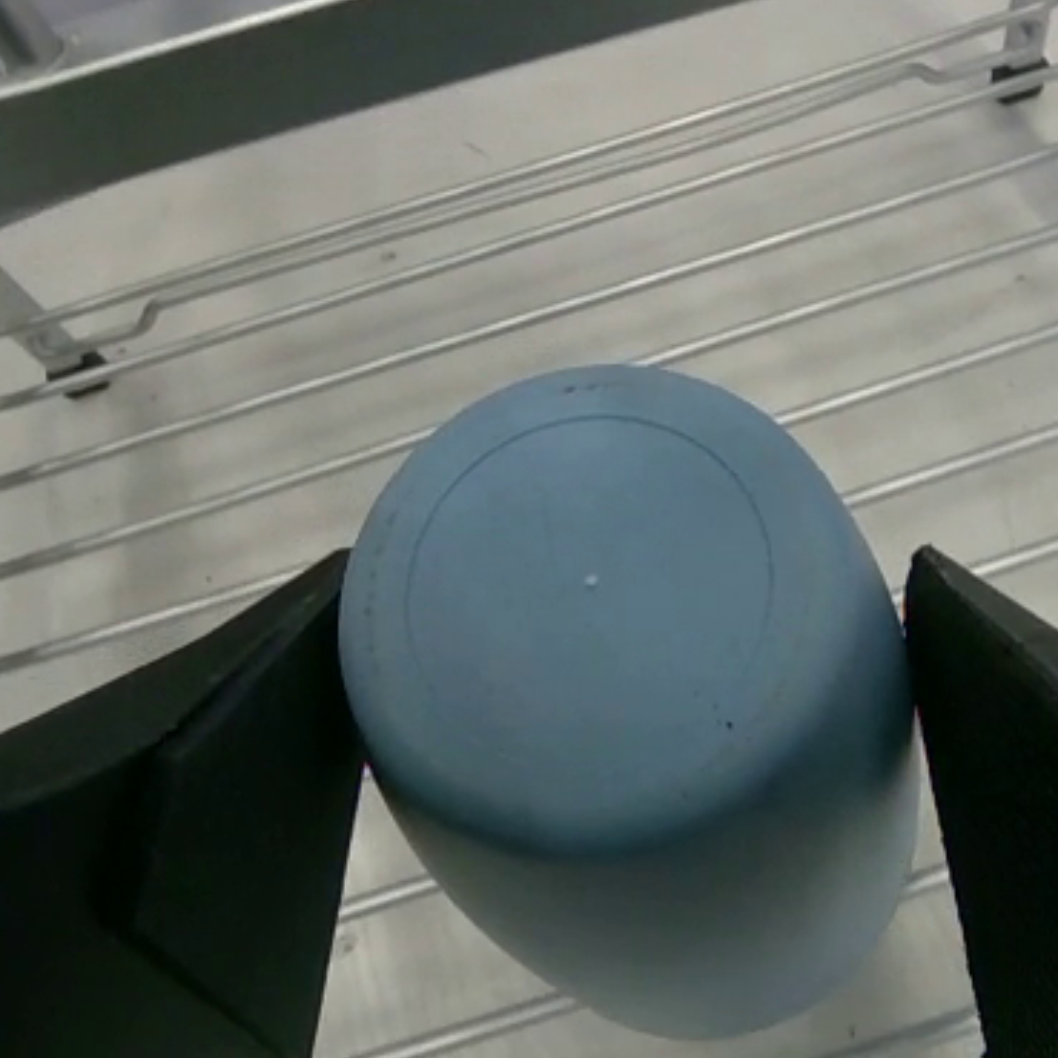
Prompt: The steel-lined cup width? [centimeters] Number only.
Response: 5.3

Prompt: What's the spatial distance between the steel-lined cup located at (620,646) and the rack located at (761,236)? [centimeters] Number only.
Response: 23.5

